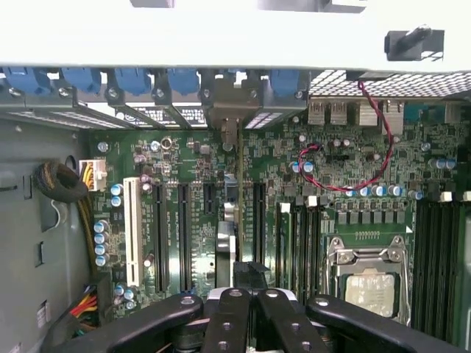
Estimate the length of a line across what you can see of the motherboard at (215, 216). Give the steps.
Physical size ≈ 27.4 cm
Edges: (94, 216), (416, 216)
Size in pixels = 416 - 94 = 322 px
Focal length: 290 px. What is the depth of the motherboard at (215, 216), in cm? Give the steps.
Depth = focal length · physical size / size in pixels = 290 · 27.4 / 322 = 24.7 cm
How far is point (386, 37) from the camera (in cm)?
8.9
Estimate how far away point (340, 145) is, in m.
0.240
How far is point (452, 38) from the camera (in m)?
0.091
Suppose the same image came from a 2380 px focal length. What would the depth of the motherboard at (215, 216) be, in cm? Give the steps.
Depth = focal length · physical size / size in pixels = 2380 · 27.4 / 322 = 202.5 cm
